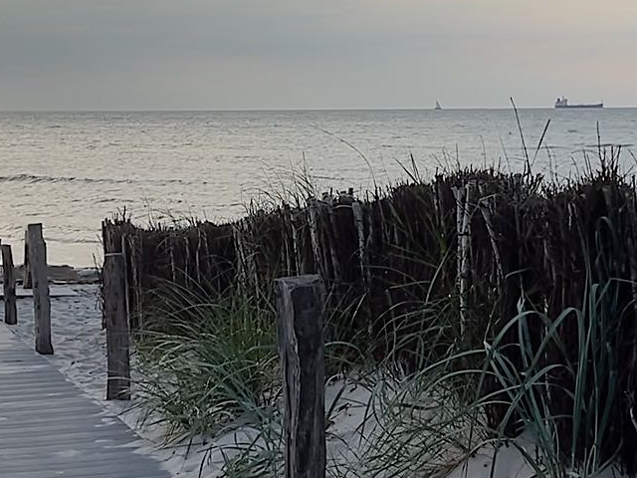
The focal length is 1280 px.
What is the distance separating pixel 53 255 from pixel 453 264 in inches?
994

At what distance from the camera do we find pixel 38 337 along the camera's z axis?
41.5 ft

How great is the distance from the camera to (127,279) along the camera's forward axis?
473 inches

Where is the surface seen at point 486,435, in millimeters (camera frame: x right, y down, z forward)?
(731, 859, 5699)

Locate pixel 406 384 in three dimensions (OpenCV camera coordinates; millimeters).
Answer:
(429, 714, 6363)

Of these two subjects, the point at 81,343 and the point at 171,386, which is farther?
the point at 81,343

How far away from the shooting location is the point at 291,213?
28.7ft

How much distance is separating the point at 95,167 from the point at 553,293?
5546 centimetres

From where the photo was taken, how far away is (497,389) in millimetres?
5581

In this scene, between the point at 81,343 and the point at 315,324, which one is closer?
the point at 315,324

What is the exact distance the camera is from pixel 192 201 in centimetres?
4334

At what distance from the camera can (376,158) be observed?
63485 millimetres

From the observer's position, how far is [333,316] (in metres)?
7.69

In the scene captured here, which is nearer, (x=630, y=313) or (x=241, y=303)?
(x=630, y=313)

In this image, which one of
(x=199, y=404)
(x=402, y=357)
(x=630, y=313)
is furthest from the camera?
(x=199, y=404)

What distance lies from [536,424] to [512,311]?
1.85 feet

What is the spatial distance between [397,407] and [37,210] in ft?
117

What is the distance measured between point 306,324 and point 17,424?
4.08m

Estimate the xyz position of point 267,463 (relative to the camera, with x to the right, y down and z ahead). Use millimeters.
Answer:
(-277, 1193, 6878)

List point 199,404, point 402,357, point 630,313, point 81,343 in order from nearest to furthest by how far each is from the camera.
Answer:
point 630,313, point 402,357, point 199,404, point 81,343

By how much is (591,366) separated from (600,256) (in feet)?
1.40

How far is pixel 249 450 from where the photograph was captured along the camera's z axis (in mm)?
7008

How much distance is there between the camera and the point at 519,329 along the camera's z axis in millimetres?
5316
